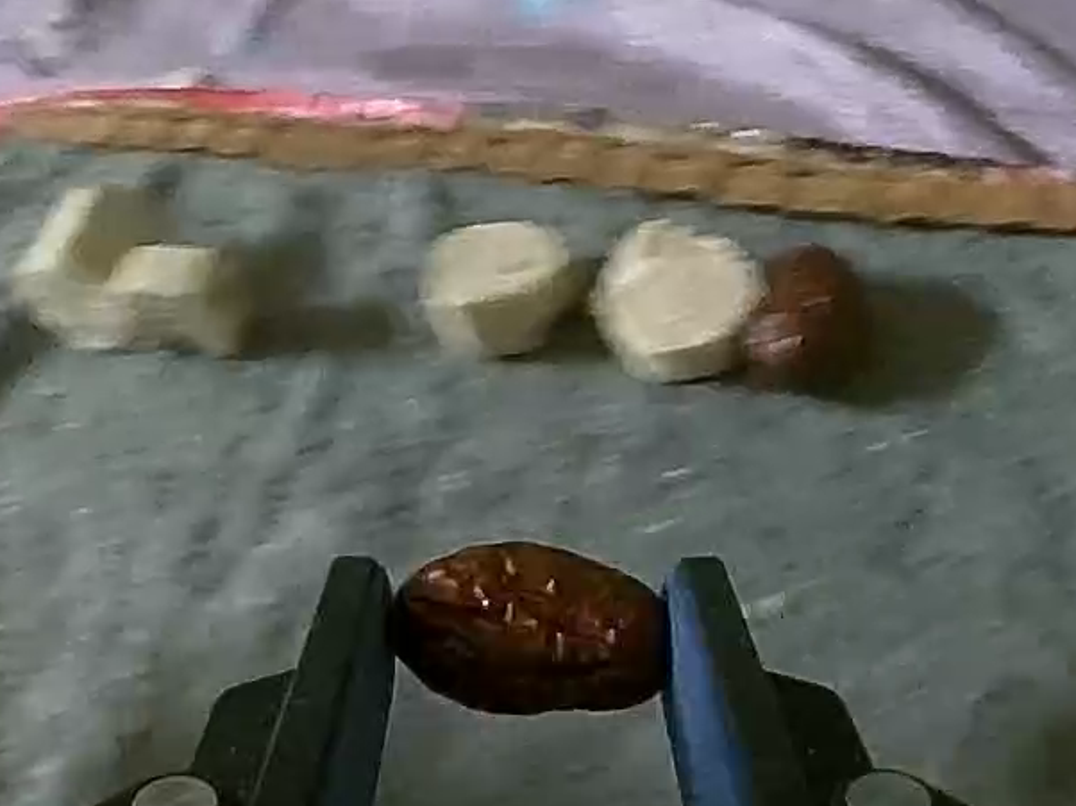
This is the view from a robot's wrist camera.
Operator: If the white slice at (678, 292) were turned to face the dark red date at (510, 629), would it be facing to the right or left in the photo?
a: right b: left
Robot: b
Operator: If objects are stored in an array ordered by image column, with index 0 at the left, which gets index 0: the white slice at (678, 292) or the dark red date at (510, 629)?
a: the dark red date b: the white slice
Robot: a
